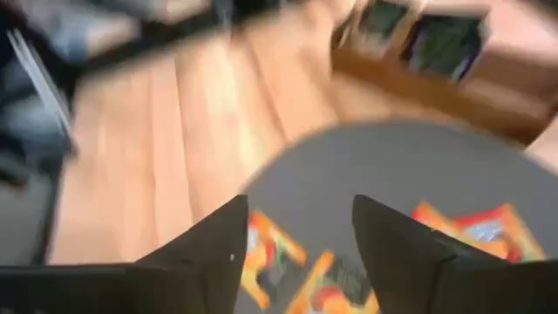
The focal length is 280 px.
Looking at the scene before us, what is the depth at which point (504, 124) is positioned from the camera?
0.295m

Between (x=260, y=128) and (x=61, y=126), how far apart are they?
352 mm

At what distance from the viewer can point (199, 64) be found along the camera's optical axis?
48.1 cm

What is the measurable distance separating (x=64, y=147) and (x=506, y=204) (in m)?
0.580

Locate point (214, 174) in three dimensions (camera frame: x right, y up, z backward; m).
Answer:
(-0.080, -0.019, -0.360)

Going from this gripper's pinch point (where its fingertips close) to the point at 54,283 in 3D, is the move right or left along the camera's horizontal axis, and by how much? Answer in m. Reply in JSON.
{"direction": "left", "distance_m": 0.038}

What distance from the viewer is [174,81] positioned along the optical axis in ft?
1.548

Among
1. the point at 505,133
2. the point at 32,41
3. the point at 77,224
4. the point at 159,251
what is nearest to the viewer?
the point at 159,251

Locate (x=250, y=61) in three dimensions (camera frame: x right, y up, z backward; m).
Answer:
(-0.042, 0.157, -0.454)

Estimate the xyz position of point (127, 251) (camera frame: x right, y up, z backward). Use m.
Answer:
(-0.176, -0.110, -0.331)

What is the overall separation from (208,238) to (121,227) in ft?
1.111

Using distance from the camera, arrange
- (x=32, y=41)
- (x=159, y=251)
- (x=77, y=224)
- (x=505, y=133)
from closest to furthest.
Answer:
(x=159, y=251)
(x=505, y=133)
(x=77, y=224)
(x=32, y=41)

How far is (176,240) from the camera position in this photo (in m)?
0.068

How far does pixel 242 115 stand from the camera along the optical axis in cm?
39.9

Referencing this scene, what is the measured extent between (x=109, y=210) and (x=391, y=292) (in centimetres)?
38.3

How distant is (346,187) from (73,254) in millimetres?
341

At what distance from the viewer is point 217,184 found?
1.151 ft

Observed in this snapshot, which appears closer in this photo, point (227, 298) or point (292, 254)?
point (227, 298)

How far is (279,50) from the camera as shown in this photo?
1.491 feet

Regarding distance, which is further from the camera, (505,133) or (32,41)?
(32,41)

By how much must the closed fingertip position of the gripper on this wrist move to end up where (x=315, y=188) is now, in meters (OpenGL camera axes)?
(0.033, -0.015, -0.210)

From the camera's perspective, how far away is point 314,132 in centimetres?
35.9

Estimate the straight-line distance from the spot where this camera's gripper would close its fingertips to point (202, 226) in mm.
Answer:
45

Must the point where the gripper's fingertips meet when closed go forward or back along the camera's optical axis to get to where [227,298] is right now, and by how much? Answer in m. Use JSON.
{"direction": "back", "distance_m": 0.033}

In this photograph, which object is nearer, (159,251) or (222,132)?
(159,251)

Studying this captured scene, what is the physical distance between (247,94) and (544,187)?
358mm

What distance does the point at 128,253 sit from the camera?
33.0 cm
